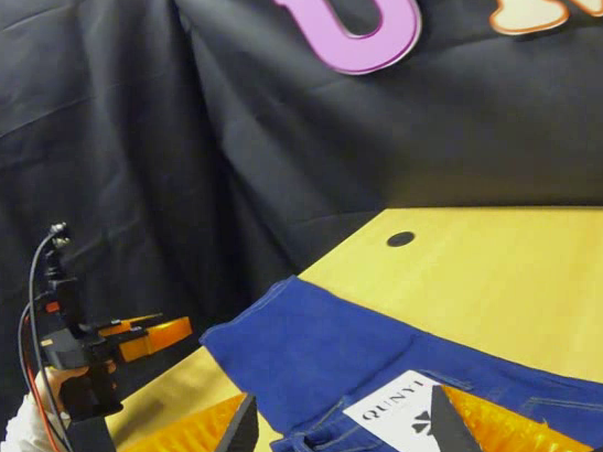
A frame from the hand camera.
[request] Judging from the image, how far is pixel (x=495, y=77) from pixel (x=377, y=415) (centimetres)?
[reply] 57.5 cm
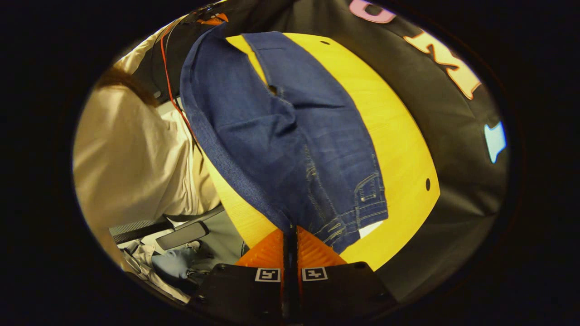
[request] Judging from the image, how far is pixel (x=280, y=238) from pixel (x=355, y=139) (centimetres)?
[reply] 28.5 cm
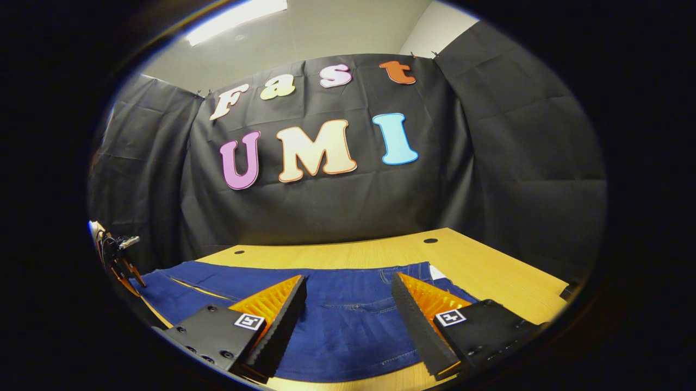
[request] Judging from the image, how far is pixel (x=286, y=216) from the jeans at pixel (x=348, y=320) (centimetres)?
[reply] 75.7 cm
